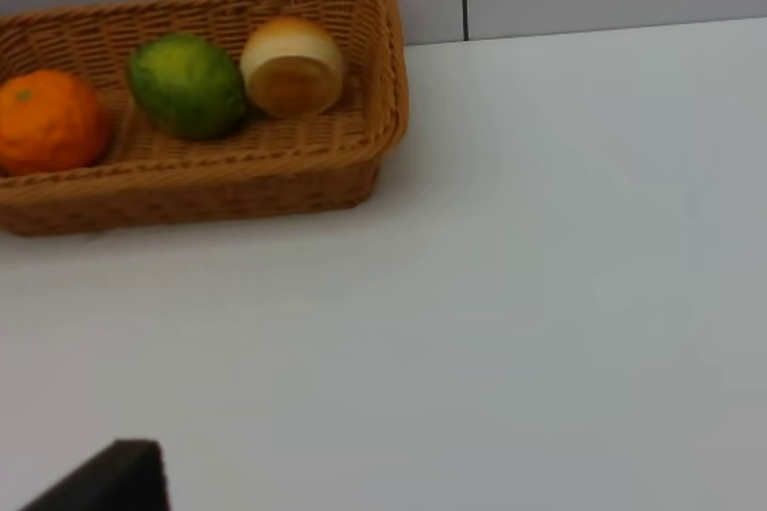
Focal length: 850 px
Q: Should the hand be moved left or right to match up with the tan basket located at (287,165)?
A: Left, as far as I can tell.
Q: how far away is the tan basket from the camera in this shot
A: Close to 48.7 cm.
